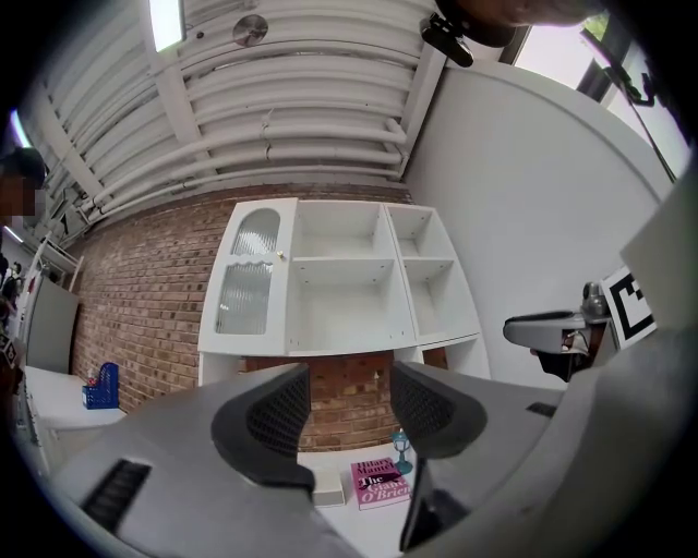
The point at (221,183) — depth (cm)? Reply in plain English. Looking through the camera, the point at (221,183) is about 111.8 centimeters away.
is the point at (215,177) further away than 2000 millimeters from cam No.
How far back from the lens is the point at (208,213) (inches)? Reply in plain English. The distance from the camera to the point at (208,213) is 39.8 inches.
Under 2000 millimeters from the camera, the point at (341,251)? Yes.
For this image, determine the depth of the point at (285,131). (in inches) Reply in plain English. From the viewpoint of this photo, the point at (285,131) is 32.6 inches away.
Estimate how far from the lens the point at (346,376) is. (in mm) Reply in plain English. In camera coordinates, the point at (346,376) has a depth of 698 millimeters.
